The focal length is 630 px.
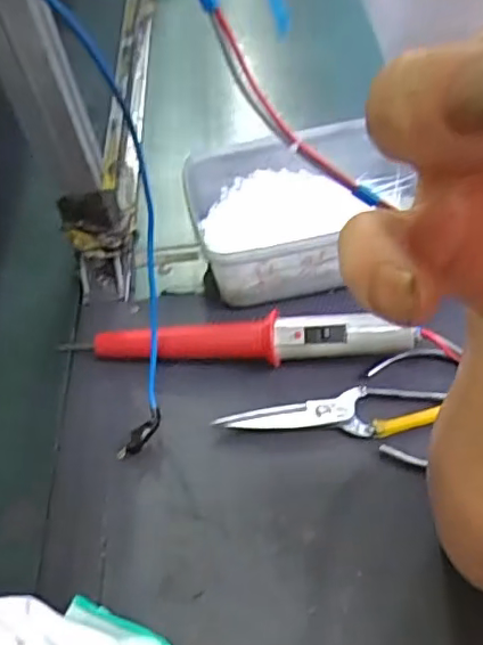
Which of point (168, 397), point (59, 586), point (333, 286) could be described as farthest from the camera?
point (333, 286)

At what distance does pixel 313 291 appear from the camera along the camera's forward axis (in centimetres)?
54.0

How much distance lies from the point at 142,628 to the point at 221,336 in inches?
8.60

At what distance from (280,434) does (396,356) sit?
11.2 cm

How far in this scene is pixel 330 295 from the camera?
547mm

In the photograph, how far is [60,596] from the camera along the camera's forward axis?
1.309 ft

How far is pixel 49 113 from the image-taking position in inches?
19.83

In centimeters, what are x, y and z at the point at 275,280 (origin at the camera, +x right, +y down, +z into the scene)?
(2.8, -3.3, 52.1)

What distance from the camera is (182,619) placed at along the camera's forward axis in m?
0.380

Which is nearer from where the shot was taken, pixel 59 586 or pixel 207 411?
pixel 59 586

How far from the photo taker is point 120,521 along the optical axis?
0.433 metres

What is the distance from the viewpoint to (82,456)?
0.470 meters

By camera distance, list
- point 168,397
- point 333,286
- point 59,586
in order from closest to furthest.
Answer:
1. point 59,586
2. point 168,397
3. point 333,286

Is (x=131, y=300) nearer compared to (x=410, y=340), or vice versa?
(x=410, y=340)

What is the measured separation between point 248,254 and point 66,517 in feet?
0.756

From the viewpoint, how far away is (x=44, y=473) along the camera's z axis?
462 mm

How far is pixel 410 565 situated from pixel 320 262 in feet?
0.805

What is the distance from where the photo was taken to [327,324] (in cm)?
47.7

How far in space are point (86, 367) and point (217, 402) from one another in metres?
0.112

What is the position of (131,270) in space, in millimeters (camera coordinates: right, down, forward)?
(-100, -46, 595)

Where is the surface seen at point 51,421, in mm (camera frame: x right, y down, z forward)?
(-144, 76, 490)

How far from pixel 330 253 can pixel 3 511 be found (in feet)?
1.007
